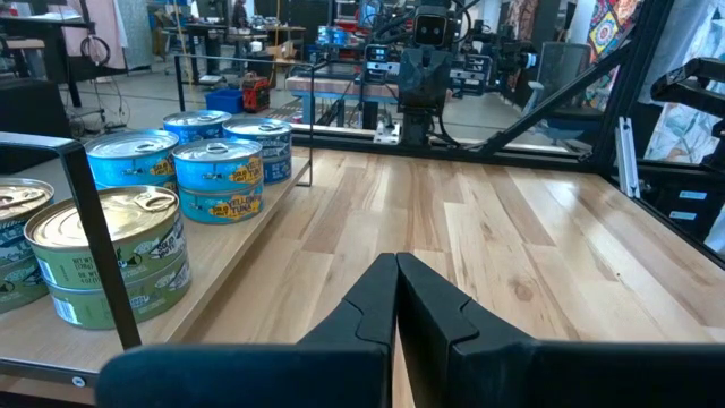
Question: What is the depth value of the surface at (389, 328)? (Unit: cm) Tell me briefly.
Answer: From the viewpoint of this photo, the surface at (389, 328) is 6.2 centimetres away.

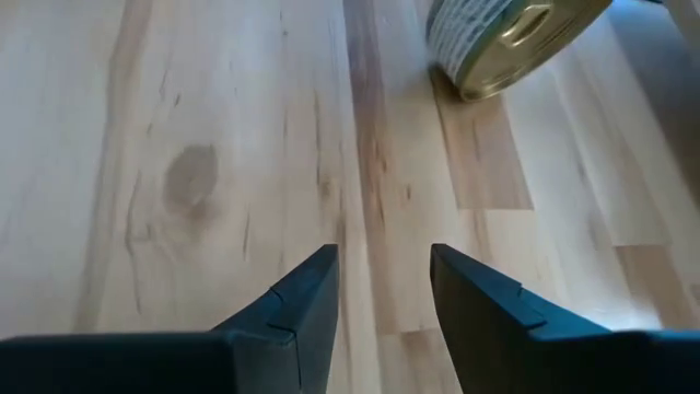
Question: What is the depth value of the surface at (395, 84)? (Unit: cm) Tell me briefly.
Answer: From the viewpoint of this photo, the surface at (395, 84) is 17.8 centimetres away.

